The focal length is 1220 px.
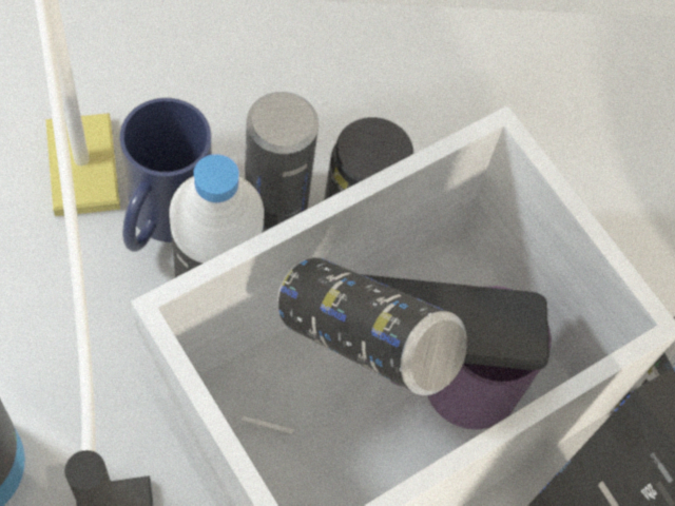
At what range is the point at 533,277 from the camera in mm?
937

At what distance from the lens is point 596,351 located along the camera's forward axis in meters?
0.902

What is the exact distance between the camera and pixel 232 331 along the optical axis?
2.950ft

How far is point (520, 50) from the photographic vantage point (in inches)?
43.30

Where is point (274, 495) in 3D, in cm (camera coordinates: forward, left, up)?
(90.4, 4.6, -18.0)

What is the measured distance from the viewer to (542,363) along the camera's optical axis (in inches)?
32.36

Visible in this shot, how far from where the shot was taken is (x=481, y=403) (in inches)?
34.78

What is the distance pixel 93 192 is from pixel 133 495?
251 millimetres

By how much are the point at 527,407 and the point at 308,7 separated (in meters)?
0.479

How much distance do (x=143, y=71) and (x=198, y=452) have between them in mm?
372

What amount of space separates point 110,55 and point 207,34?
0.087m

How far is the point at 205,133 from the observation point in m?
0.922

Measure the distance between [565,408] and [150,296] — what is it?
10.94 inches

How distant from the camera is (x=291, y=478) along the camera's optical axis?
91.1cm

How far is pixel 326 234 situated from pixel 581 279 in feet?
0.609

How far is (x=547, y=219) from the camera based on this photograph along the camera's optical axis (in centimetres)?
87.1

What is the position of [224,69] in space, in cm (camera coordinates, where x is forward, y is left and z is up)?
(106.4, 9.9, 16.0)

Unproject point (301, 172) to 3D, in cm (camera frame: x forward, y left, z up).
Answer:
(91.9, 2.7, 6.1)
